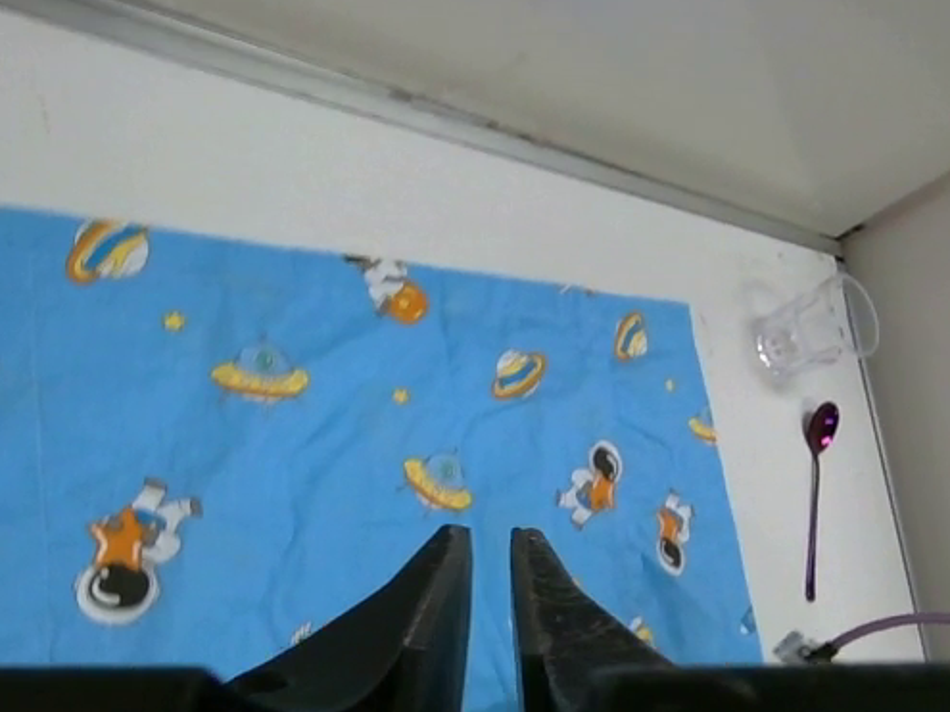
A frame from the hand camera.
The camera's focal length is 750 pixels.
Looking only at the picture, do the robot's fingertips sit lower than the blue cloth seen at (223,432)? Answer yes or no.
yes
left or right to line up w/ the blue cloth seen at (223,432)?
left
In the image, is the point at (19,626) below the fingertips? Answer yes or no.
yes
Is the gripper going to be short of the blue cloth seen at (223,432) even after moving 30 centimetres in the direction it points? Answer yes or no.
no
